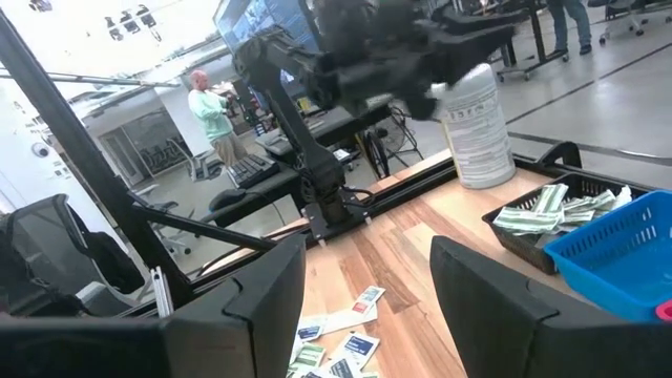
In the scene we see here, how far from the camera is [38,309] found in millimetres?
637

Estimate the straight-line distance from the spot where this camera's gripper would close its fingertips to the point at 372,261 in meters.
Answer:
0.49

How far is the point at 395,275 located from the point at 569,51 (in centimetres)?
520.3

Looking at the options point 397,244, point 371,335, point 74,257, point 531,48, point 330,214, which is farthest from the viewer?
point 531,48

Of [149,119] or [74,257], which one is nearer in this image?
[74,257]

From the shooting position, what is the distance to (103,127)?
403.9 centimetres

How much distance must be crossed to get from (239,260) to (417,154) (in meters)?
2.69

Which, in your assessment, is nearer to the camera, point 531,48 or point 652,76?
point 652,76

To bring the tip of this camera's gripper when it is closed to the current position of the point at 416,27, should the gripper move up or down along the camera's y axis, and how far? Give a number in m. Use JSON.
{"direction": "up", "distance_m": 0.196}

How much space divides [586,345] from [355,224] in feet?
2.18

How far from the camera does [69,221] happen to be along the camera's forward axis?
131.7cm

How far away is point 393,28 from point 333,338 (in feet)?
1.29

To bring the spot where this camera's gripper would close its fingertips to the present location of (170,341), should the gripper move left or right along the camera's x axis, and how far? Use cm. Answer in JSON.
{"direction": "left", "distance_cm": 2.8}

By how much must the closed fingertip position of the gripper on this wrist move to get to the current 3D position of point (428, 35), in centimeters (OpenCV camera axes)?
(8.9, -18.4, 25.6)

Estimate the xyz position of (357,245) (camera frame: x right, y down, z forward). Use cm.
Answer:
(4.0, 10.6, 65.5)

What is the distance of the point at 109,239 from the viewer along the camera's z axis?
1.43 meters

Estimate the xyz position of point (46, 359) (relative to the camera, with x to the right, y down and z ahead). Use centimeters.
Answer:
(-3.1, 1.8, 3.6)

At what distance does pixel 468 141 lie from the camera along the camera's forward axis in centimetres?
61.4

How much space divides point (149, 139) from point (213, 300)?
477.7 cm

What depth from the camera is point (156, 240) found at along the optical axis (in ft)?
2.15

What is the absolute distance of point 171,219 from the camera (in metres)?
0.65

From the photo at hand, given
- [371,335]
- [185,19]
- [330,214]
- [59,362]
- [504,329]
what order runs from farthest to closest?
[185,19] > [330,214] > [371,335] > [504,329] > [59,362]

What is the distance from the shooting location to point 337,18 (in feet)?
1.33

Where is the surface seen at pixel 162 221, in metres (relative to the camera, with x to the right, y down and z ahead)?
(-0.331, 0.059, 0.645)

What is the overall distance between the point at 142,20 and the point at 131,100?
91.4 cm

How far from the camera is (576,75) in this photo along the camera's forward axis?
12.089ft
